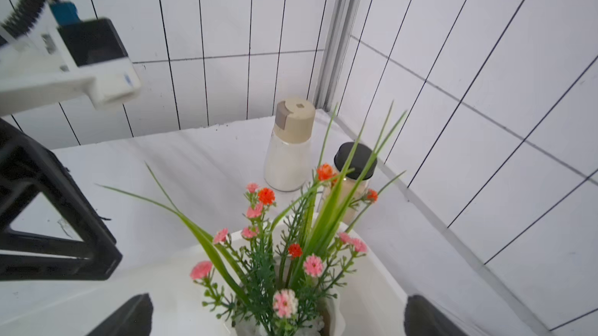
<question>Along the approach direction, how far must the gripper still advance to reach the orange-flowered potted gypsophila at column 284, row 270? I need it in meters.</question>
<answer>Approx. 0.053 meters.</answer>
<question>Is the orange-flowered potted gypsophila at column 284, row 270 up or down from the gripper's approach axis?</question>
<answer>Down.</answer>
